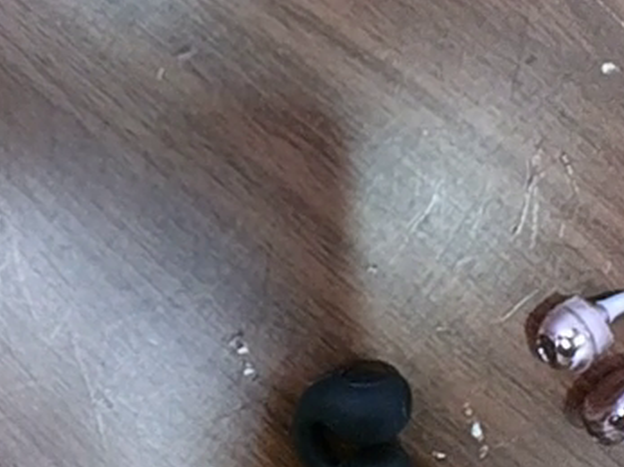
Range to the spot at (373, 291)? 11.2 centimetres
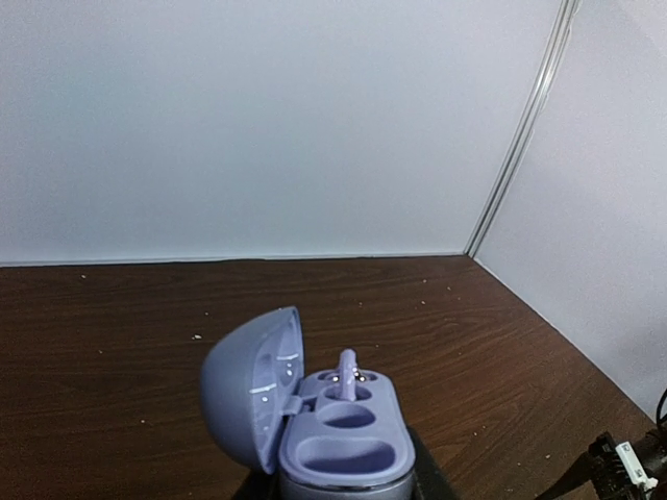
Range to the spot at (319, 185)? 63.6 centimetres
